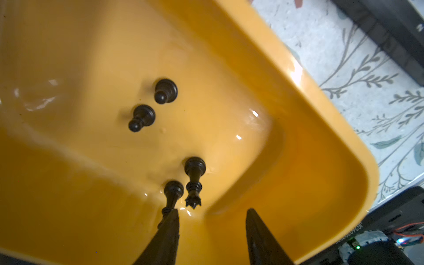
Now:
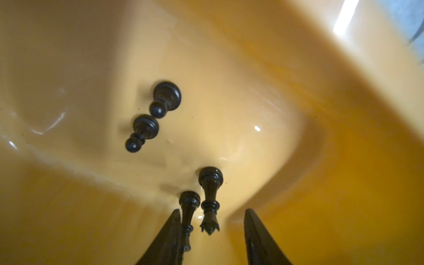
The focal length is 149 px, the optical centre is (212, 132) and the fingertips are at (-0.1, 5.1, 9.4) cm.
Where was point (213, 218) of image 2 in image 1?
[196, 195]
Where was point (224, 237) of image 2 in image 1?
[203, 228]
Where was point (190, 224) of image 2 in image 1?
[173, 208]
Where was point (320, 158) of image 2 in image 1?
[284, 152]
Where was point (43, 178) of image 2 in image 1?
[34, 157]
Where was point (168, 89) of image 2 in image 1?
[169, 84]
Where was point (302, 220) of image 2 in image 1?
[269, 204]
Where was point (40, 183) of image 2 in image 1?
[31, 162]
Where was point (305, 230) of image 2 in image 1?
[271, 212]
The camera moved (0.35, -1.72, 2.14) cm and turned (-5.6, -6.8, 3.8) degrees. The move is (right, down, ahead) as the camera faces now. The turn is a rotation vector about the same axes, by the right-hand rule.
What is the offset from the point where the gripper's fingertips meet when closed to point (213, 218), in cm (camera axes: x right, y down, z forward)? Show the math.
Match in image 1: (196, 195)
Lens distortion: small
Corrected for the turn = (196, 195) rotated by (5.6, 6.8, -3.8) degrees = (218, 179)
Parallax in y = 179 - 218 = -39 px
Pixels from centre = 179 - 132 = 47 px
Depth = (focal length * move down - pixels from centre * move ahead) / parallax = (149 * (-1.72) - 47 * 2.14) / (-39) = (-256.28 - 100.58) / (-39) = -356.86 / (-39) = 9.2 cm
Right of the camera ~ 0.1 cm
Down from the camera ~ 4.9 cm
Offset = (right, down, depth) - fingertips = (0.1, 4.9, 9.2) - (-0.1, 5.1, 9.4) = (0.2, -0.2, -0.2) cm
Between the fingers? yes
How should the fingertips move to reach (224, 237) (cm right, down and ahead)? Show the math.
Match in image 1: (203, 228)
Lens distortion: small
Corrected for the turn = (203, 228) rotated by (5.6, 6.8, -3.8) degrees = (226, 209)
Parallax in y = 209 - 237 = -28 px
Pixels from centre = 209 - 132 = 77 px
Depth = (focal length * move down - pixels from centre * move ahead) / parallax = (149 * (-1.72) - 77 * 2.14) / (-28) = (-256.28 - 164.78) / (-28) = -421.06 / (-28) = 15.0 cm
Right of the camera ~ 1.3 cm
Down from the camera ~ 9.9 cm
Offset = (right, down, depth) - fingertips = (1.3, 9.9, 15.0) - (-0.1, 5.1, 9.4) = (1.4, 4.8, 5.6) cm
Between the fingers? no
